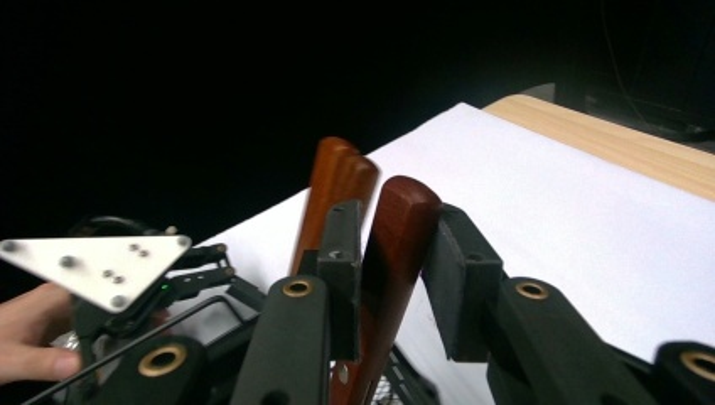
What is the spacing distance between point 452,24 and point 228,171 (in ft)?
2.535

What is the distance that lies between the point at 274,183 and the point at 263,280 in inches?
28.97

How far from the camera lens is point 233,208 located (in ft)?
3.393

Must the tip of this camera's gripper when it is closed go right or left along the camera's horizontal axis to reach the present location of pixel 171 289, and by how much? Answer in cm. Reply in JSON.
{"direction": "left", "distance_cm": 14.9}

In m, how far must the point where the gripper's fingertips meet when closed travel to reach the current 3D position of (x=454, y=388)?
0.176

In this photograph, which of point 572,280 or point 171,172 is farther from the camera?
point 171,172

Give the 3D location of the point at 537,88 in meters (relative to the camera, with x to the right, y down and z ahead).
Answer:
(0.682, -0.433, 1.370)

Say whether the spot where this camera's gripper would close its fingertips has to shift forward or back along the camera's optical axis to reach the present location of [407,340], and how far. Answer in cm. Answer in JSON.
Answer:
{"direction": "forward", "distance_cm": 15.7}

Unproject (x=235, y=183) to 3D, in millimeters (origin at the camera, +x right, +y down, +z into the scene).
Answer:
(-330, -56, 1002)

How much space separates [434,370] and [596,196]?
0.705ft

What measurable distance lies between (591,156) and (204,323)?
0.404 meters

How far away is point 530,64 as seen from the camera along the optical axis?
51.03 inches

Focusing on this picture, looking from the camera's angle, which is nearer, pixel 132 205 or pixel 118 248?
pixel 118 248

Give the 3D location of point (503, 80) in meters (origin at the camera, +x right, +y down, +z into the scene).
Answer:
(0.516, -0.432, 1.276)

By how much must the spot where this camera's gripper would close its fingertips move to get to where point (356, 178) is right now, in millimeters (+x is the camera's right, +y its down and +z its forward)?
(-9, -16, 4)

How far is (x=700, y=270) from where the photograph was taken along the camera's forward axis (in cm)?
25.2

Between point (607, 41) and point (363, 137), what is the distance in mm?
907

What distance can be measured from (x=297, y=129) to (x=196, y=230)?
39.8cm

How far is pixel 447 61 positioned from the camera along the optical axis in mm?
1132

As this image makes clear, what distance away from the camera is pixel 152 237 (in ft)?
0.764

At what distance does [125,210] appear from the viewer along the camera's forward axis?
0.904 m

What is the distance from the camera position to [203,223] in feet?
3.333

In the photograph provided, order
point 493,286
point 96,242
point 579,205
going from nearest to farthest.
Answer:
point 493,286 → point 96,242 → point 579,205

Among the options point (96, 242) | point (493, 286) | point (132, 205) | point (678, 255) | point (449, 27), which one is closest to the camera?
point (493, 286)

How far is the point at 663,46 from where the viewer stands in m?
1.144

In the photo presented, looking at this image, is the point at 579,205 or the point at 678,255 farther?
the point at 579,205

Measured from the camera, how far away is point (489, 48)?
1179mm
